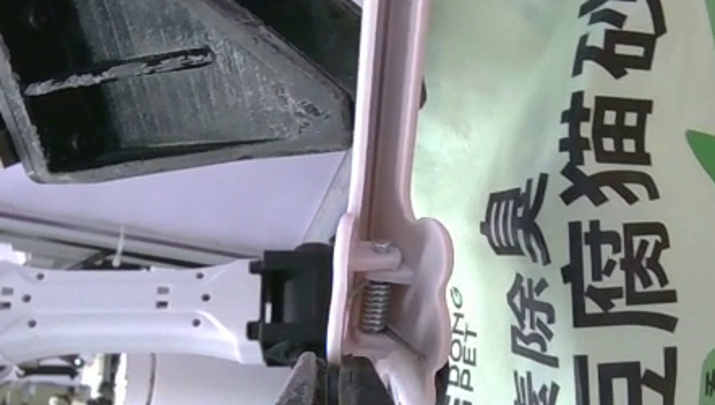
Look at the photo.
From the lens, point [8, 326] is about 17.9 inches away.
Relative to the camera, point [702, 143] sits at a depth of 6.9 inches.
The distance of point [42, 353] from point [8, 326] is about 1.1 inches.
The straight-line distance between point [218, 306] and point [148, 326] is 1.9 inches.
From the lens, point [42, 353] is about 18.2 inches away.
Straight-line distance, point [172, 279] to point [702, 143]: 14.9 inches.
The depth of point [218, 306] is 18.6 inches.
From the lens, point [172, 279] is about 18.9 inches away.
